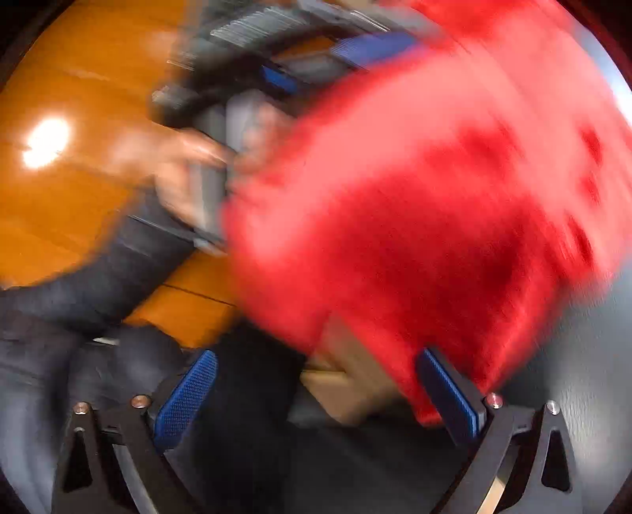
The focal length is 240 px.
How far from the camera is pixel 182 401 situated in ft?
0.25

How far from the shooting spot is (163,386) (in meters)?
0.07

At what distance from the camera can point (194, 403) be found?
3.48 inches

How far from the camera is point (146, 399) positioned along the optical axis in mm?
64

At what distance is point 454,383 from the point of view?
3.04 inches

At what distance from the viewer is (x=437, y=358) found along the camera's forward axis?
0.304 ft

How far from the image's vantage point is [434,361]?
0.09 m
